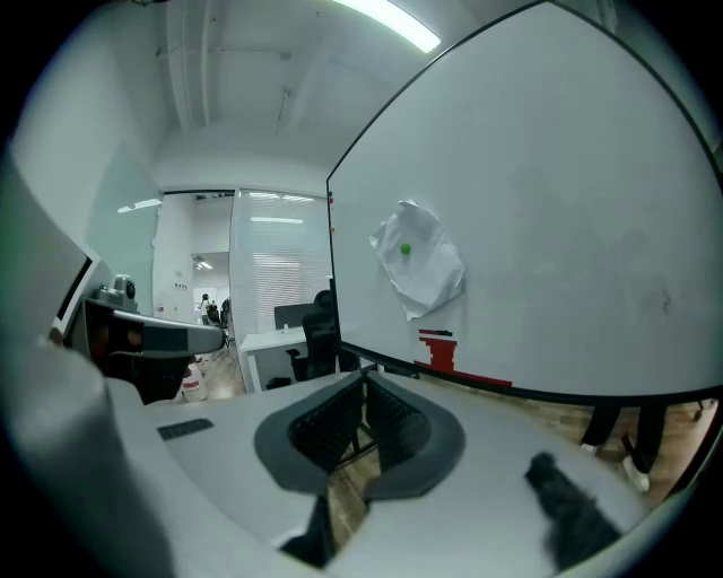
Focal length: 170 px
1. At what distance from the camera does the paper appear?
roughly 40.8 centimeters
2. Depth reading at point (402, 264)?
roughly 46.1 centimeters
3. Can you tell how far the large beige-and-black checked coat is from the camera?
not in view
